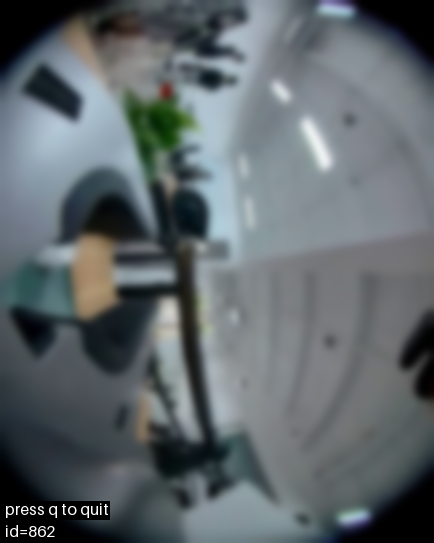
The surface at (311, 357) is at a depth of 2.57 m.
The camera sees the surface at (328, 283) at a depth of 2.29 m.
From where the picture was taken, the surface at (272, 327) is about 4.36 m away.
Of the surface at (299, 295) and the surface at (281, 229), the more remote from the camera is the surface at (281, 229).
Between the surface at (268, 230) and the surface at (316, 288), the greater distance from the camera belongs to the surface at (268, 230).
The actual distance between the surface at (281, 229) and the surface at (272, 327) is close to 3.53 m.
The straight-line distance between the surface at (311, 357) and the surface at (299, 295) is 1.75 m.
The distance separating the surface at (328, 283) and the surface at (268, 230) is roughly 2.93 m.
